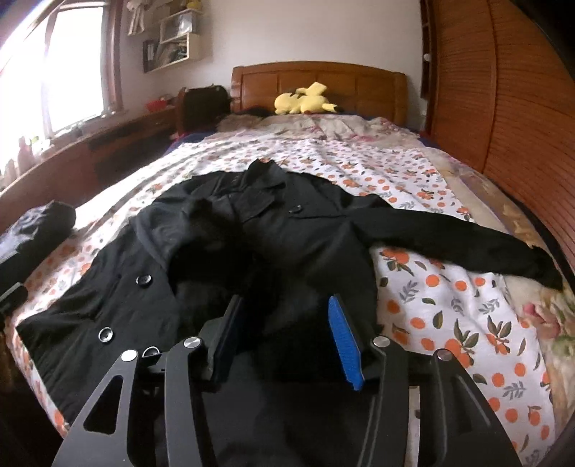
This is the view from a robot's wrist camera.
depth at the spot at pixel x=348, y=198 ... 0.442 m
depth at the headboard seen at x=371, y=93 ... 1.389 m
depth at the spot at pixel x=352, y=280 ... 0.266 m
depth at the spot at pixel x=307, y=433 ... 0.120 m
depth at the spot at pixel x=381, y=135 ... 1.137 m
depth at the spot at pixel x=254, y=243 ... 0.337 m
